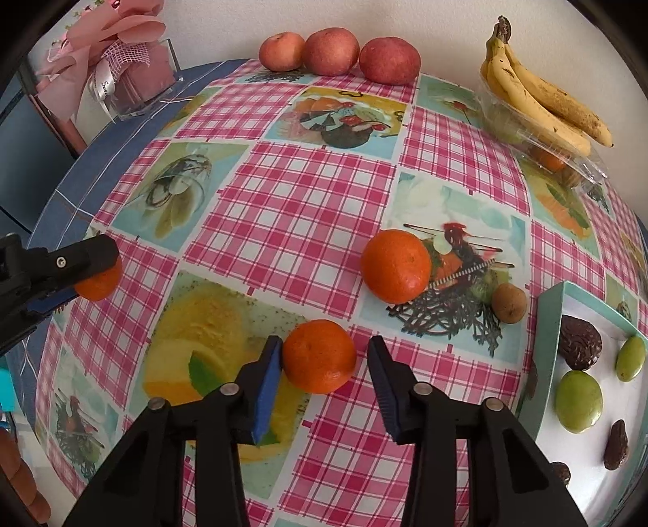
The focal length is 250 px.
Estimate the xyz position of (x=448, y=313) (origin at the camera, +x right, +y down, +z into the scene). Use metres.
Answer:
(0.076, 0.021, 0.137)

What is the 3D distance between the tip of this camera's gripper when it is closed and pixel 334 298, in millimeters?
30

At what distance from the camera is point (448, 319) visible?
0.444 ft

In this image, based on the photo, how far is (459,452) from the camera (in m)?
0.105

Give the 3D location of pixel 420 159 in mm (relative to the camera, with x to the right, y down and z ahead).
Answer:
(81, -98, 176)

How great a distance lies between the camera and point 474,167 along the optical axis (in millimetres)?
172

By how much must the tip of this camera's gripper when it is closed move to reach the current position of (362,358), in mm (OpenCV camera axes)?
(21, 8, 2)

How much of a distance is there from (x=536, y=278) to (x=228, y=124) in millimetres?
316

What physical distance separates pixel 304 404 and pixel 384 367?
0.057 metres

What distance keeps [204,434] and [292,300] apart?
0.319ft

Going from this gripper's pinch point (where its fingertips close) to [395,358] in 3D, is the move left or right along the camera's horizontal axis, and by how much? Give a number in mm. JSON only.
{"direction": "right", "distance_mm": 40}

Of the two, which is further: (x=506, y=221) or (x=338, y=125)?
(x=338, y=125)

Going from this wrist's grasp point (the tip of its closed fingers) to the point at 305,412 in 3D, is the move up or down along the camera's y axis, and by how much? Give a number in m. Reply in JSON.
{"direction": "down", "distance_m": 0.036}

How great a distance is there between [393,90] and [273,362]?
0.318 m

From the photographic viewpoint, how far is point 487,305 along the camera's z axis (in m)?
0.136

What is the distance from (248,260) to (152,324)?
84mm

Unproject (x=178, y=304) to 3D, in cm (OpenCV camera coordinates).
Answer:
(-9.7, 1.7, 14.7)

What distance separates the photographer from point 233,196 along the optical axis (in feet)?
0.575

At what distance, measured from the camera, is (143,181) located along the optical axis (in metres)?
0.196

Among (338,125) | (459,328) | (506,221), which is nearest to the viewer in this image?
(459,328)

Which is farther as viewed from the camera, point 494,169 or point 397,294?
point 494,169

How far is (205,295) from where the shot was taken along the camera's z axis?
0.148 metres

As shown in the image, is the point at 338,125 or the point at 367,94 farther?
the point at 367,94

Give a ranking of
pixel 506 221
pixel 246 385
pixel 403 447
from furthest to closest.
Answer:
1. pixel 506 221
2. pixel 403 447
3. pixel 246 385

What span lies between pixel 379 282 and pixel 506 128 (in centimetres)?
23.0

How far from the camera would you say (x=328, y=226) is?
6.35 inches

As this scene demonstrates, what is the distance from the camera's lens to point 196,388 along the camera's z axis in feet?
0.415
